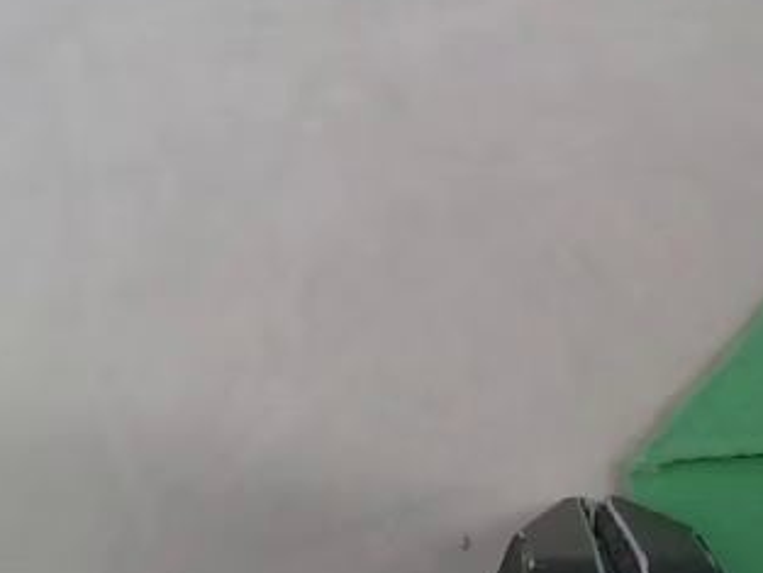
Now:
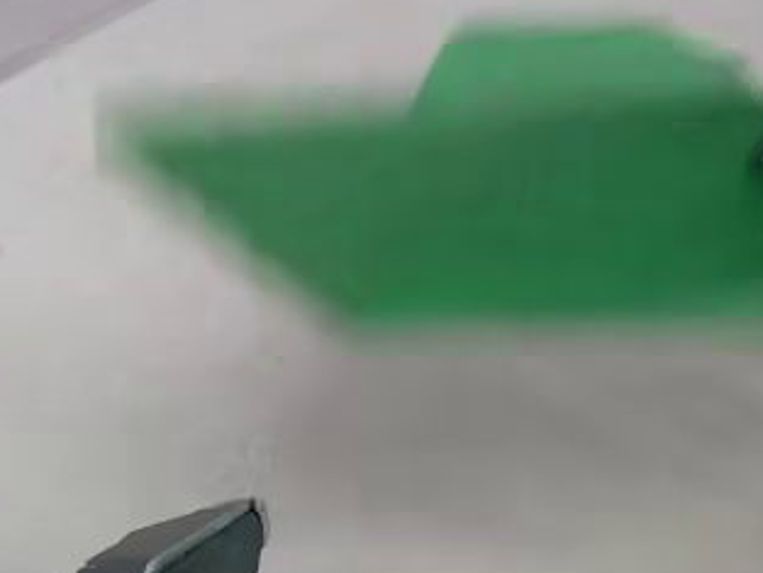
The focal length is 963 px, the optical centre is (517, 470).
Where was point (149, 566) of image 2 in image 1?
on the gripper
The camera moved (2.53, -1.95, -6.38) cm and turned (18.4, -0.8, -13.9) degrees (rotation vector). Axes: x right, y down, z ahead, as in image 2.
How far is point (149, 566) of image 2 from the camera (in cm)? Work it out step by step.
Same point in image 1: it moves with the camera, so can't triangulate
Depth by eye ≈ 7.4 cm
